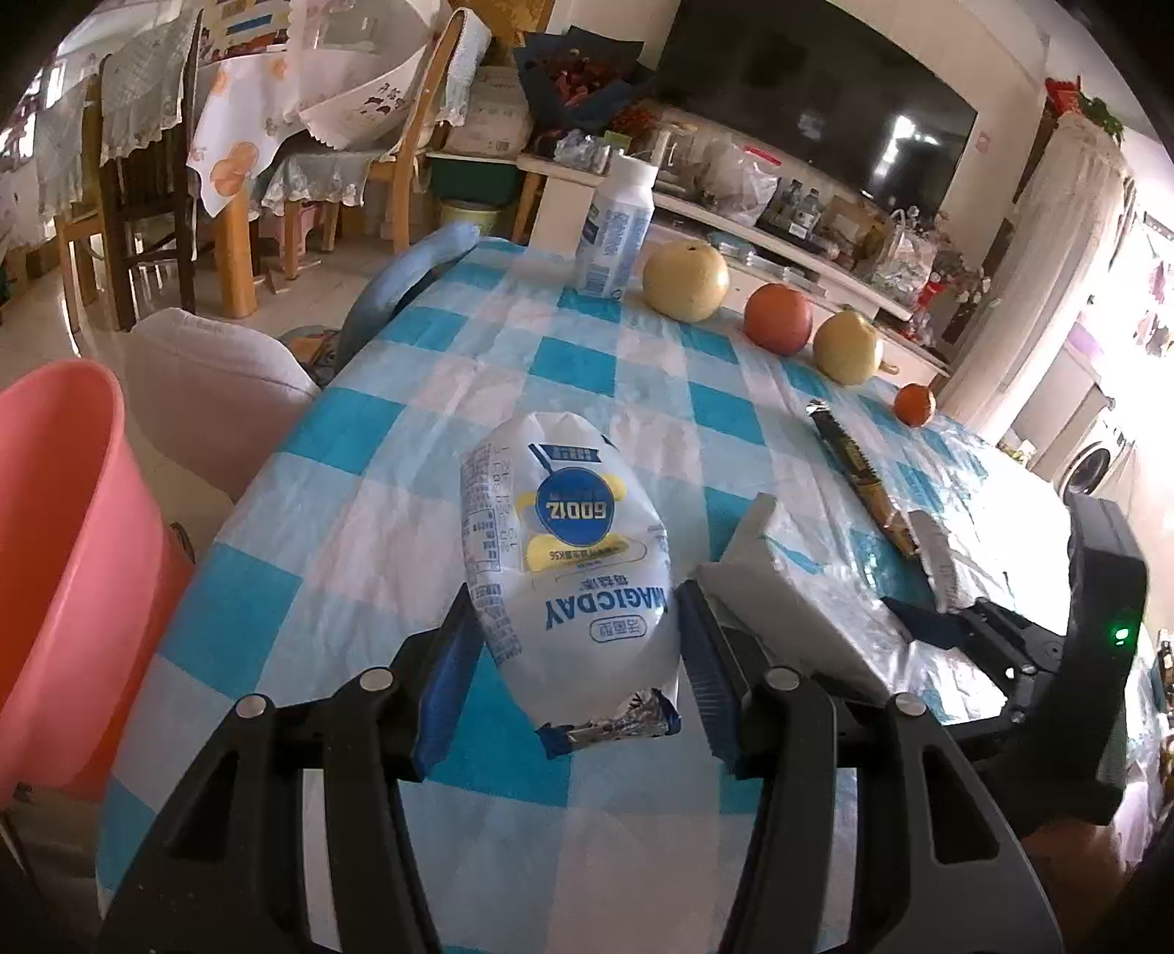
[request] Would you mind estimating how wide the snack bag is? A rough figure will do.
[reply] 2 inches
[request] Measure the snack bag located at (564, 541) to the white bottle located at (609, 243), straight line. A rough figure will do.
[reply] 13 inches
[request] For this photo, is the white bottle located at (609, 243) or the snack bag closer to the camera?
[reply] the snack bag
